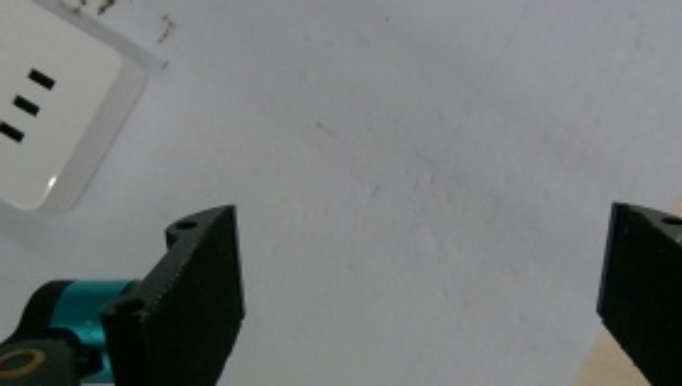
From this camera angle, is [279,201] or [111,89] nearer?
[111,89]

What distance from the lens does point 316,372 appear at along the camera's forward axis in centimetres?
27.3

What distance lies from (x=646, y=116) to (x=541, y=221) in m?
0.078

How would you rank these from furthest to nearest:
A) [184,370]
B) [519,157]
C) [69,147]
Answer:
[519,157] → [69,147] → [184,370]

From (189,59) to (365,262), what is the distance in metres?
0.137

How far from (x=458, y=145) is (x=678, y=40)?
0.129m

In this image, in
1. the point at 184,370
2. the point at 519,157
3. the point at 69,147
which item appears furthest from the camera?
the point at 519,157

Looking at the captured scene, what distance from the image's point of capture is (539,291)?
27.1 centimetres

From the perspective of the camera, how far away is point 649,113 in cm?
27.1

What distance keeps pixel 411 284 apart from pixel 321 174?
0.073 m

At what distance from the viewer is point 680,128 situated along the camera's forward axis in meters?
0.271

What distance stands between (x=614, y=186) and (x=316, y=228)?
15.7 cm

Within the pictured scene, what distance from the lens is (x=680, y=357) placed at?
0.078 meters

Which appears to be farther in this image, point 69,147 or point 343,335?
point 343,335

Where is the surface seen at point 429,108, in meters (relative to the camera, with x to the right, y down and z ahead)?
(0.046, -0.043, 0.274)

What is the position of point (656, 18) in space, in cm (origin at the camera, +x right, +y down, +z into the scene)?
(16.6, -9.2, 27.2)

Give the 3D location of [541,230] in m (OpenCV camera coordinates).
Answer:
(0.105, 0.020, 0.271)

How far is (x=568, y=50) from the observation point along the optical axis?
0.273 m

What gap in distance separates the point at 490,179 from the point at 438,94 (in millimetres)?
52

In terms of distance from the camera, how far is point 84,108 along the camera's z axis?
24.8 centimetres

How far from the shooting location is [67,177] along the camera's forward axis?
0.254 meters

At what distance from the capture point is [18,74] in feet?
0.816
